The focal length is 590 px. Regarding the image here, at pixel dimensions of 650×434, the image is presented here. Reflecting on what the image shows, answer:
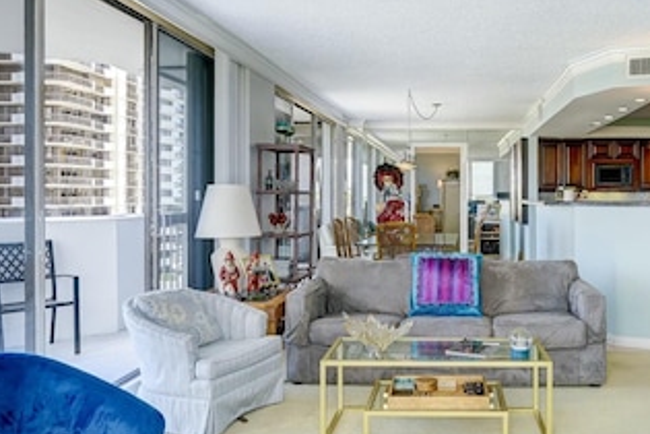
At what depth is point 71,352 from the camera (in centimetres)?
479

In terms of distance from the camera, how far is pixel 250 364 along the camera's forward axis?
11.5 ft

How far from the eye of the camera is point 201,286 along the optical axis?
502 cm

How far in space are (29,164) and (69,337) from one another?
7.21 feet

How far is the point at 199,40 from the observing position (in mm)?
4673

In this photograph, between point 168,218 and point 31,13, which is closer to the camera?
point 31,13

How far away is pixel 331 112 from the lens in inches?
346

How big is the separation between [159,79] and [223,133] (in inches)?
29.8

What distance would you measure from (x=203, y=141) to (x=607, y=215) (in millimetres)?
3422

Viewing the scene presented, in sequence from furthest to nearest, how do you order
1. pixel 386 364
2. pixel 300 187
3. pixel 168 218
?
pixel 300 187 > pixel 168 218 > pixel 386 364

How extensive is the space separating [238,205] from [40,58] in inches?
65.8

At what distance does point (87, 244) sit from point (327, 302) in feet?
6.42

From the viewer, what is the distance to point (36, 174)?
330 centimetres

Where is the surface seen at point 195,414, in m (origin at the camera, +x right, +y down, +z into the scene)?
(-0.63, 1.01, 3.29)

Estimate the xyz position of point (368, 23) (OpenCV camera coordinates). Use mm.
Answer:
(337, -1423, 4297)

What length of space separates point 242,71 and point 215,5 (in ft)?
4.03

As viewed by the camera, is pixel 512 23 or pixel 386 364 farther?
pixel 512 23

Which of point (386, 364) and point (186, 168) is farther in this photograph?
point (186, 168)

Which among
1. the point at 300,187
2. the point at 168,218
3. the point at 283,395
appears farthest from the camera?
the point at 300,187

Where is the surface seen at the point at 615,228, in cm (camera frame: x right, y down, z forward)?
(246, 10, 460)

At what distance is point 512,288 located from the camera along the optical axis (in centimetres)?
425

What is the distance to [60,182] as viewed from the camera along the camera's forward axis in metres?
4.16

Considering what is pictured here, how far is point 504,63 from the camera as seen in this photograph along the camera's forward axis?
17.6 feet
